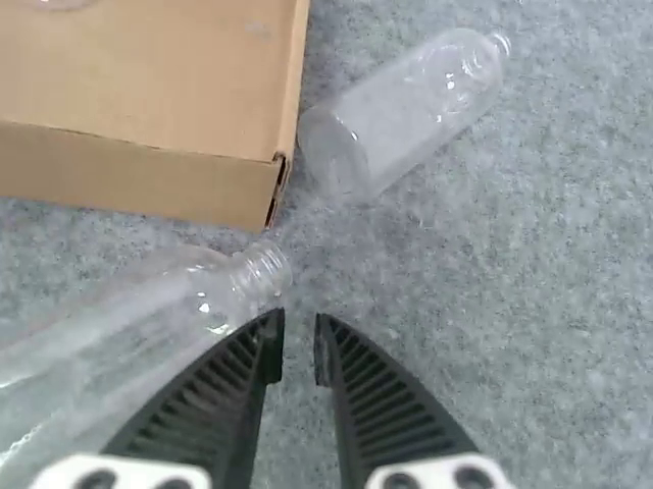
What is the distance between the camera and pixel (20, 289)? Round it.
15 centimeters.
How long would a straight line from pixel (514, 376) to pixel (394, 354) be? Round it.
5 centimeters.
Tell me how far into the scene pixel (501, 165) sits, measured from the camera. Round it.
22 centimeters.
